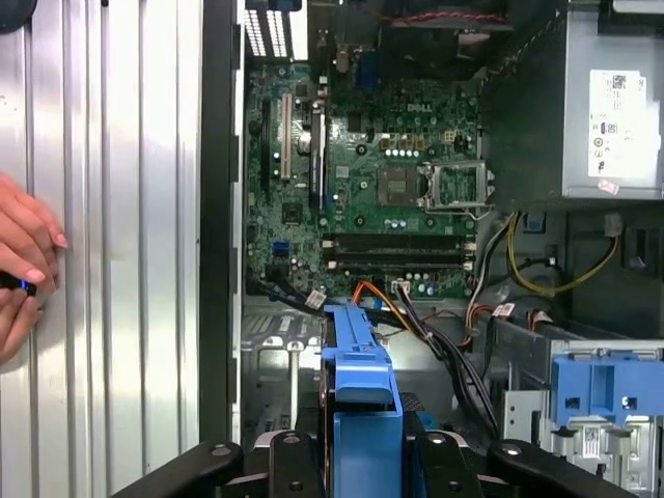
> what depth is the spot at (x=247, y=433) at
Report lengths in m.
0.427
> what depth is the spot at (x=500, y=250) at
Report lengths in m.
0.448
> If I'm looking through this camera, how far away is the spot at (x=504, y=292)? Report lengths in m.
0.448
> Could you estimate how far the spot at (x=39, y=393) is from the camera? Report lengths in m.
0.443
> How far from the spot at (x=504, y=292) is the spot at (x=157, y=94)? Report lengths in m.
0.434
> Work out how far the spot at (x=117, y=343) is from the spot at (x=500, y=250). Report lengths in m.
0.430
